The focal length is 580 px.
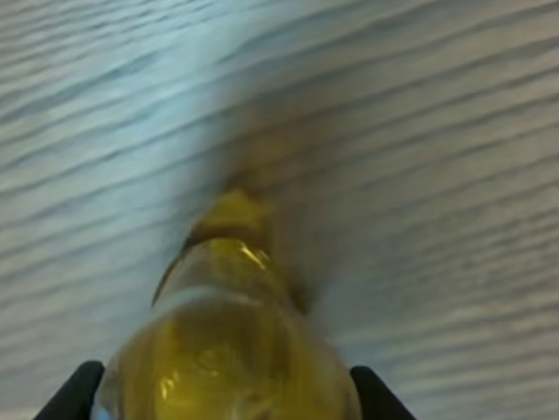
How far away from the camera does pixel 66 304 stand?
0.217m

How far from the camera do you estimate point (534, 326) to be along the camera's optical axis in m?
0.229

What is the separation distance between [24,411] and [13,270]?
6.0cm

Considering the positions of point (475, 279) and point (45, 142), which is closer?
point (45, 142)

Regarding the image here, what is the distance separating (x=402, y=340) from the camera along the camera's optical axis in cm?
22.8

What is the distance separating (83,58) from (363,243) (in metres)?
0.121

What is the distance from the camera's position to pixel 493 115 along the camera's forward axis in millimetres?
208

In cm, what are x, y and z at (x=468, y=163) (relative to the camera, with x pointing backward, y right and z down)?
(-21.2, 6.8, -1.7)

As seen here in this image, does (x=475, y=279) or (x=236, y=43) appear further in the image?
(x=475, y=279)

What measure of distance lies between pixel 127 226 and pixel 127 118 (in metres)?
0.039

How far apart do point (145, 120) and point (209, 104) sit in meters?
0.024

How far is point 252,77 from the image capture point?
0.200 metres

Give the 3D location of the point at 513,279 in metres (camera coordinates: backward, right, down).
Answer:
(-0.224, 0.087, 0.026)

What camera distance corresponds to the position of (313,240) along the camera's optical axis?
0.708 feet

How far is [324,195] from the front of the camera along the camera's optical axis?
0.212 m

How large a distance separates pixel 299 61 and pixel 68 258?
11.1 centimetres

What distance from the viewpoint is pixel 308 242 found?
0.709ft

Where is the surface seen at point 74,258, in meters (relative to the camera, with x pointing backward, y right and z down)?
(-0.213, -0.077, 0.018)

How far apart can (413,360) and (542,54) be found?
0.121m

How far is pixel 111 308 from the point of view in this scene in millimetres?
219
